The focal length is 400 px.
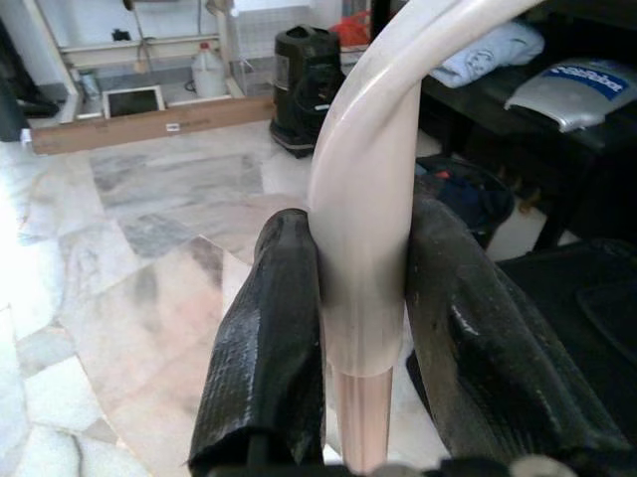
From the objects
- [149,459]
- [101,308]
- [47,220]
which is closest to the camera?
[149,459]

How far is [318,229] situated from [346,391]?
5.9 centimetres

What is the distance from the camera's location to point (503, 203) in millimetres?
867

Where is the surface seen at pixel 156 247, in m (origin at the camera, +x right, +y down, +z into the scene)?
(-0.450, 0.043, 1.121)

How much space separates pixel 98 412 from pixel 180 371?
16.2 centimetres

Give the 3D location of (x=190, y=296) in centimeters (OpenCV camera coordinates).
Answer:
(-31.3, 15.7, 98.4)

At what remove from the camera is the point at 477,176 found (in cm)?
92.5

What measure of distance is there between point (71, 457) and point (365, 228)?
87.7 cm

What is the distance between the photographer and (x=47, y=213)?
4.089ft

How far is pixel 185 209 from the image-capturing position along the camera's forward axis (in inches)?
49.42

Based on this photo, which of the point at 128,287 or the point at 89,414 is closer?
the point at 89,414

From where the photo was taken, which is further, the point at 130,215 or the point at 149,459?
the point at 130,215

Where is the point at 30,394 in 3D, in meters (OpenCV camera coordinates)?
(-0.574, 0.323, 0.802)

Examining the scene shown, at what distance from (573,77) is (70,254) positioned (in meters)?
1.27

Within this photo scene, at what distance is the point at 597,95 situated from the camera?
28.65 inches

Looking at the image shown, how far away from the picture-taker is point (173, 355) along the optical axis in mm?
863

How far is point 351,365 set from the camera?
0.11 meters

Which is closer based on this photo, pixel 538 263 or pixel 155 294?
pixel 538 263

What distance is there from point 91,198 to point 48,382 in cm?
67.0

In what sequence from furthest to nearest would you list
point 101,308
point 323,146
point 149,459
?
1. point 101,308
2. point 149,459
3. point 323,146

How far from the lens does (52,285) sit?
3.331ft

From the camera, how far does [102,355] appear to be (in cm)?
86.5

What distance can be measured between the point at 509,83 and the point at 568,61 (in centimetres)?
11.3
